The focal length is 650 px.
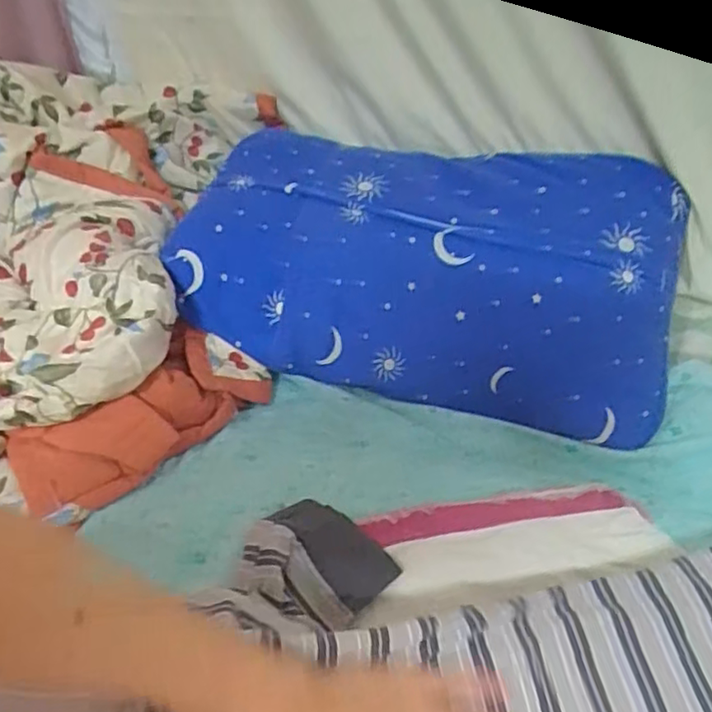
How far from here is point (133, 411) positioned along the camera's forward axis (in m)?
0.635

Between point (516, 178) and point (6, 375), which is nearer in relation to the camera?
point (6, 375)

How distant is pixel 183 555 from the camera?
569mm

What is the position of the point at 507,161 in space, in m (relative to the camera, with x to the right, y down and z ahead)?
(0.189, -0.242, 0.809)

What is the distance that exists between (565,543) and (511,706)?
0.169 m

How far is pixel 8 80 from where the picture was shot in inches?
33.80

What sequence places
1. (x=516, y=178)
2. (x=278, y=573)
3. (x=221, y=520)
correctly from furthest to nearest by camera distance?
(x=516, y=178), (x=221, y=520), (x=278, y=573)

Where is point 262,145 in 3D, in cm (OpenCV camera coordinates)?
(-12.7, -28.5, 87.9)

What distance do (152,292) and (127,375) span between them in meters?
0.093

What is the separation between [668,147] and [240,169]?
1.718ft

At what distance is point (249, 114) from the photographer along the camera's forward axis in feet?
3.064

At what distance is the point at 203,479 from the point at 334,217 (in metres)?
0.330

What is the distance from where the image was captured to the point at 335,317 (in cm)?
72.2

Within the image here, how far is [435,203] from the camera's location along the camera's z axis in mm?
781

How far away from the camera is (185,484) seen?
2.031 ft

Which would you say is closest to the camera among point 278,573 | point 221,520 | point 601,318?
point 278,573

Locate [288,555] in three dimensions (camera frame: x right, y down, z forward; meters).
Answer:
(-0.055, 0.162, 0.527)

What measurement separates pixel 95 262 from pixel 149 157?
0.316 metres

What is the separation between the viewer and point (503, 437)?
2.231 feet

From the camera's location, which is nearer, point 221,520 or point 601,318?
point 221,520

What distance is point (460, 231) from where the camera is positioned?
72.5 cm

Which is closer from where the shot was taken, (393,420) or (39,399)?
(39,399)

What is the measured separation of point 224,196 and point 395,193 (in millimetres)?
208
